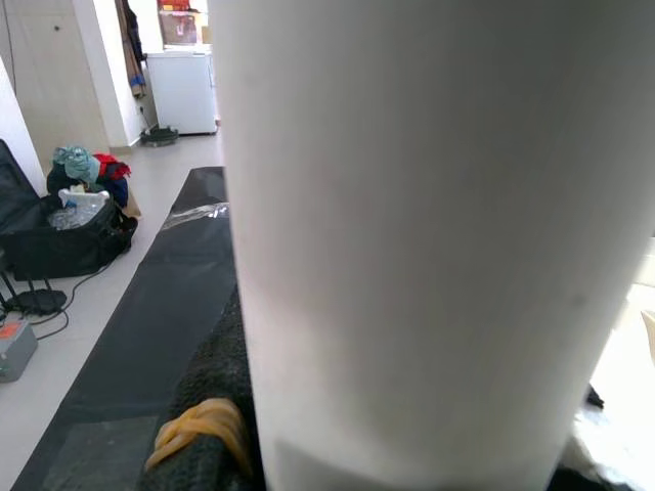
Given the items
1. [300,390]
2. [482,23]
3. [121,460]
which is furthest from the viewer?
[121,460]

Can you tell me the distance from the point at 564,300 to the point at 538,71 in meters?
0.027

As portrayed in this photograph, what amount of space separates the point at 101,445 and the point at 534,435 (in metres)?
0.323

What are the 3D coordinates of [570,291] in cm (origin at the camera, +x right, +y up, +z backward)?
(2.9, -0.6, -5.0)

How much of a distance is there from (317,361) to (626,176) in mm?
43

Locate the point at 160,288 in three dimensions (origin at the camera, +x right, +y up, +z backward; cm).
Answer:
(-18.7, -5.2, -45.5)

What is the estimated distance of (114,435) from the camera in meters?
0.299

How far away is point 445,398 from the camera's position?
0.056 metres

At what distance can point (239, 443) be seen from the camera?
0.217ft

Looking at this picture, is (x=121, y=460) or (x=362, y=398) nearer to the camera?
(x=362, y=398)

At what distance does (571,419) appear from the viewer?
0.208ft

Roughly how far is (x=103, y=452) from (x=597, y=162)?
1.129 ft

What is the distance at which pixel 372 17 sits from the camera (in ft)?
0.132

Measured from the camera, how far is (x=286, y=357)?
0.195 feet

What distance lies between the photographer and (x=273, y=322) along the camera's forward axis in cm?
5.9

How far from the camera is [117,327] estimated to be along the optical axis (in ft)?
1.313

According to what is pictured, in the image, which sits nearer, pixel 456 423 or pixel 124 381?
pixel 456 423

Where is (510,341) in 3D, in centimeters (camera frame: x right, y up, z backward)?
(2.2, -1.2, -5.2)

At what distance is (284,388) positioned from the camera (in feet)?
0.202

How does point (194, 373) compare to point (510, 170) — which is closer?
point (510, 170)

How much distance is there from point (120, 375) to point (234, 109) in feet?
1.192

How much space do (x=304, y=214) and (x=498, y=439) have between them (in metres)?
0.042

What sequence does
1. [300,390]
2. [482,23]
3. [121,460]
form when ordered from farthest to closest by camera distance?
[121,460], [300,390], [482,23]
